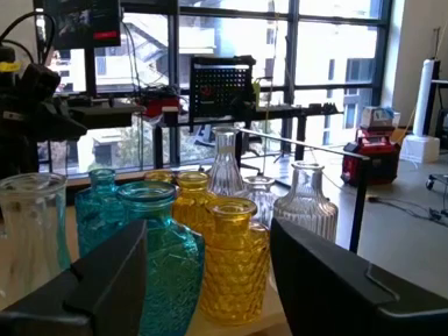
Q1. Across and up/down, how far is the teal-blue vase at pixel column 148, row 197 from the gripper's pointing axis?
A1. 30 mm left / 58 mm down

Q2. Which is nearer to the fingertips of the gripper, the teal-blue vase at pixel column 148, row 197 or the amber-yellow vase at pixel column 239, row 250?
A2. Nearer: the teal-blue vase

